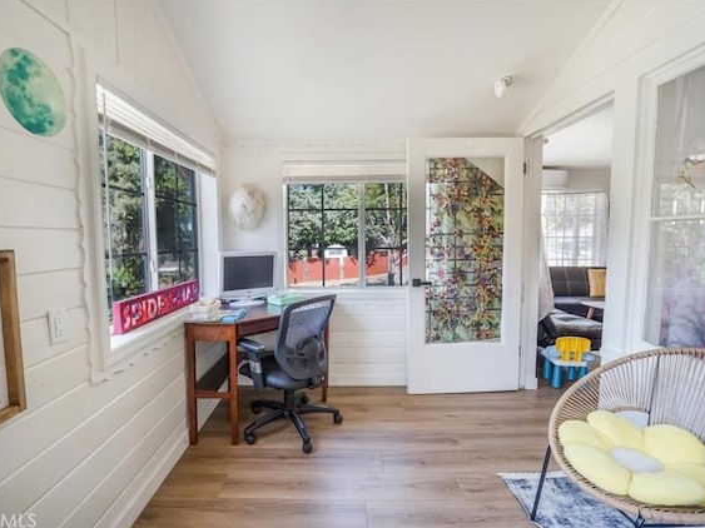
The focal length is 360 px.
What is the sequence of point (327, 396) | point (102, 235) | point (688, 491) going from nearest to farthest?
point (688, 491) → point (102, 235) → point (327, 396)

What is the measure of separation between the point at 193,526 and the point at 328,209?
2318mm

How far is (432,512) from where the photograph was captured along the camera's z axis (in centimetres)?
170

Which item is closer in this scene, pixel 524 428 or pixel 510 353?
pixel 524 428

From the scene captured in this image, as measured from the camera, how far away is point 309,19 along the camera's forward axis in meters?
1.95

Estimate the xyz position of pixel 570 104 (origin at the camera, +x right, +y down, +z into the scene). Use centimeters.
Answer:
(135, -99, 234)

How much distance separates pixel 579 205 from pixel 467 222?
3321 millimetres

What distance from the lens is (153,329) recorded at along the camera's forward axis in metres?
1.78

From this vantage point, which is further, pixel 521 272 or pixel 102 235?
pixel 521 272

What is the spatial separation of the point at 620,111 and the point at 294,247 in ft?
7.58

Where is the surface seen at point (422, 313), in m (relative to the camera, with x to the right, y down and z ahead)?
(0.55, 0.39, 2.91)

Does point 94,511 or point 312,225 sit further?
point 312,225

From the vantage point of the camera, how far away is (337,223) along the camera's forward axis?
3.16 meters

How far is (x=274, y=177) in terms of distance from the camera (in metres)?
3.03

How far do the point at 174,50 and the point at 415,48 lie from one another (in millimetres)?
1394

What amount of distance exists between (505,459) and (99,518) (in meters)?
2.00

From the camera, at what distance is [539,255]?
2991mm

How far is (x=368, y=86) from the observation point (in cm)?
247

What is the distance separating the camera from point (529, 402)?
2832mm

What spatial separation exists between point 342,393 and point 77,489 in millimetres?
1958

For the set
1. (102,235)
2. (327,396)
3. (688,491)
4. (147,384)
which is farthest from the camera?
(327,396)

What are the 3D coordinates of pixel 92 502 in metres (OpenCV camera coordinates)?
(-0.99, 0.91, 1.33)

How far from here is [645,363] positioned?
1.64 metres
